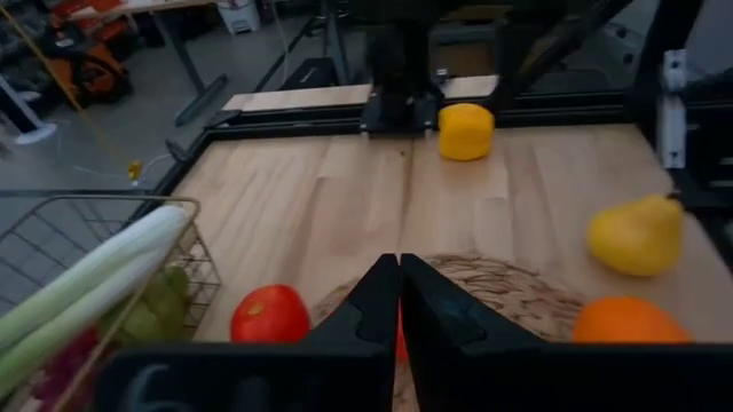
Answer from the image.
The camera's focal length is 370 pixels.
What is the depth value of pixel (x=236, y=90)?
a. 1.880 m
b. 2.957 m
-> b. 2.957 m
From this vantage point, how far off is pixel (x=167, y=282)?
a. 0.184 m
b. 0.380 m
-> b. 0.380 m
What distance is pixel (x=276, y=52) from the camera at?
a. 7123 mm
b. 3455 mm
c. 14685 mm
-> b. 3455 mm
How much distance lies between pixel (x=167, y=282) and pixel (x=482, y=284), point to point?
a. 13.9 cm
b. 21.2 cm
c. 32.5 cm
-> c. 32.5 cm
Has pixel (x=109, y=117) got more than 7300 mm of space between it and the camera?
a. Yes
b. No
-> b. No
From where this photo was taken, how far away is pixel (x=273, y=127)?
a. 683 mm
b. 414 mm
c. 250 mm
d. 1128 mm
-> a. 683 mm
